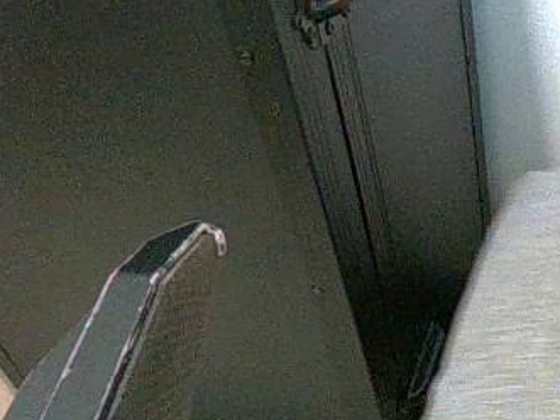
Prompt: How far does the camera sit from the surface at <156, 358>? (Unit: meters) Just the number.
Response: 0.084

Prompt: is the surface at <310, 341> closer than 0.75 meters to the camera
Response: Yes

